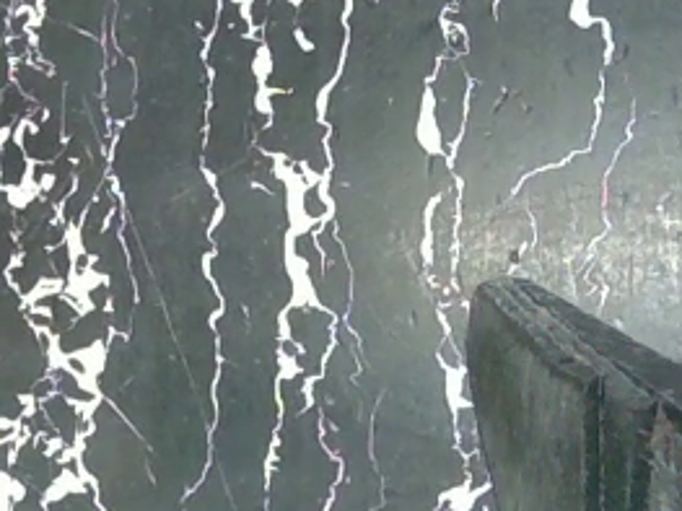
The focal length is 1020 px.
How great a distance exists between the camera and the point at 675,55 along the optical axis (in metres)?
0.380

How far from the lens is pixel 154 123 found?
1.411 feet

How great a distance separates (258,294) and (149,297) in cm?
4.8

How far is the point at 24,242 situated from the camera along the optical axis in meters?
0.440

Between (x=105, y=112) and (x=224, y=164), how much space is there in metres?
0.062

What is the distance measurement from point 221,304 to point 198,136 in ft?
0.235

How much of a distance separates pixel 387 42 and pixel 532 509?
303mm

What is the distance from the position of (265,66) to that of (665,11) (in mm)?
155

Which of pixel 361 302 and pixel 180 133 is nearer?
pixel 361 302

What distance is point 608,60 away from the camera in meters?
0.386

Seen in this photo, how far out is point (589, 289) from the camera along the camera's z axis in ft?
1.245

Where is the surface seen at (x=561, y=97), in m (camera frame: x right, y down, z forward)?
(0.081, -0.060, 0.388)

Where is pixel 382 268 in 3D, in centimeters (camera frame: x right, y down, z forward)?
(1.5, 0.5, 39.9)

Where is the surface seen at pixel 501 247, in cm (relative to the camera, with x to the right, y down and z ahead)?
(5.9, -0.3, 38.9)

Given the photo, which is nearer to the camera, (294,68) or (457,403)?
(457,403)

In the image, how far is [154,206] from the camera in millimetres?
426

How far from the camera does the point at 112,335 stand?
0.425 metres

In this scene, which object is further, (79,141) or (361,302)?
(79,141)

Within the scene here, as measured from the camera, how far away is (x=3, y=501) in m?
0.430

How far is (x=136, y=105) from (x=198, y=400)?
129 mm

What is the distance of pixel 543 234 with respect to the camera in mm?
386
